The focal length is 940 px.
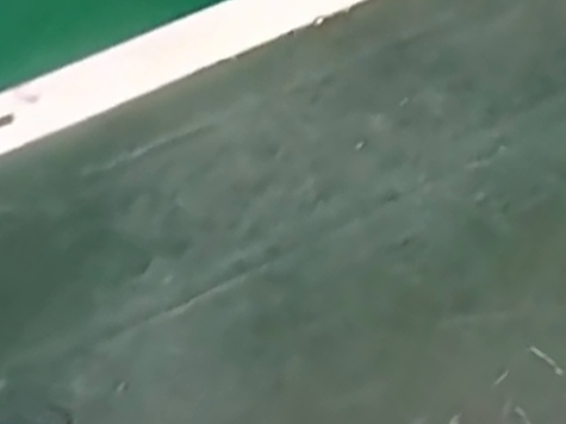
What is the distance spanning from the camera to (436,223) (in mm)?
487

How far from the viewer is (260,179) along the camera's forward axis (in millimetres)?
520

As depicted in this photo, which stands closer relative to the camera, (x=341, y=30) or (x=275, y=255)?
(x=275, y=255)

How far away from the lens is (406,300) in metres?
0.468

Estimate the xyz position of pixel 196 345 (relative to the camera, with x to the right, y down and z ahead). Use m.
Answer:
(-0.040, 0.065, 0.477)

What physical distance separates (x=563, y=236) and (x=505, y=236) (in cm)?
3.0

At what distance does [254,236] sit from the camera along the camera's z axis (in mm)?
505

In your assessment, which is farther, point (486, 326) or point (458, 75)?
point (458, 75)

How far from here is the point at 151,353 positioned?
478 millimetres

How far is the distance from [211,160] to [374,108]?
94 mm

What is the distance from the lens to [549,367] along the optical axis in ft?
1.422

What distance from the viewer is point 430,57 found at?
53.8 centimetres

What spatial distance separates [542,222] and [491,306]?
5.5cm

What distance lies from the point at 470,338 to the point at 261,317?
0.344 feet

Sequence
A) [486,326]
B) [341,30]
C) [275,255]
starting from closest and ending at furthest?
1. [486,326]
2. [275,255]
3. [341,30]

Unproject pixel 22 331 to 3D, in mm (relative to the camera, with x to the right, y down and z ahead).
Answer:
(-124, 58, 495)

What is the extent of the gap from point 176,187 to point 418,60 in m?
0.154

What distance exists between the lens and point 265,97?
54.5 cm

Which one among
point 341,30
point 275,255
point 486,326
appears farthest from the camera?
point 341,30

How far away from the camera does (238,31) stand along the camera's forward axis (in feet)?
1.937

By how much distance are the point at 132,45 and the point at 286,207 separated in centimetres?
15.3

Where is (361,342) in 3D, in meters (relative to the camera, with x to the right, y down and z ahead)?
(0.039, 0.064, 0.461)
